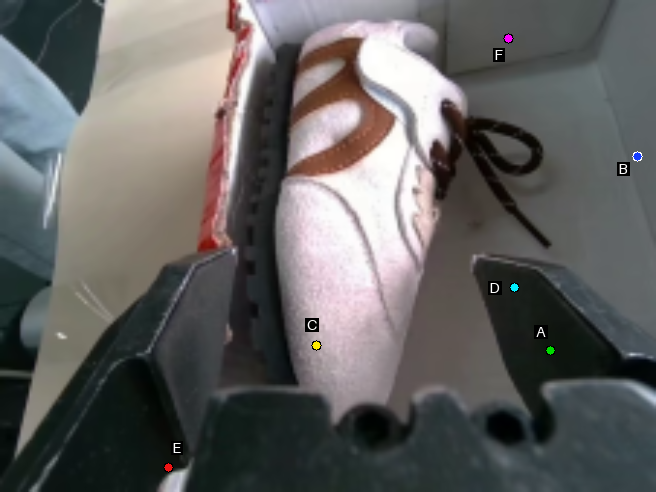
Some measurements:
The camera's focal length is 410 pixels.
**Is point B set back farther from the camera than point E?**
Yes.

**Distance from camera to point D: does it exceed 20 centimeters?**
No.

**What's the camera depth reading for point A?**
7.3 centimeters.

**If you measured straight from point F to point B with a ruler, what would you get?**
7.6 centimeters.

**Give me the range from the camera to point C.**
9.8 centimeters.

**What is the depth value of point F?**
18.4 centimeters.

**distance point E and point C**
4.2 centimeters.

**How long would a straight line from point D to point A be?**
1.6 centimeters.

